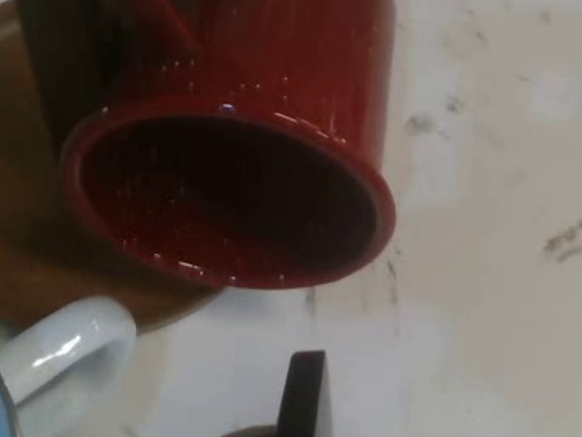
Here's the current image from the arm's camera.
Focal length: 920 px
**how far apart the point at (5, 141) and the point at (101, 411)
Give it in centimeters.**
approx 11.1 cm

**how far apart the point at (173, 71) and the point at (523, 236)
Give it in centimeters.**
approx 19.0 cm

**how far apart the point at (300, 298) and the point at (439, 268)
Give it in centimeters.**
approx 5.9 cm

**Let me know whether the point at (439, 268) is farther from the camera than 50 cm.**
No.

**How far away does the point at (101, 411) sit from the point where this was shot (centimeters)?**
Looks like 32.9 cm.

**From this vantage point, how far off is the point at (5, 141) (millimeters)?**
Maybe 362 mm.

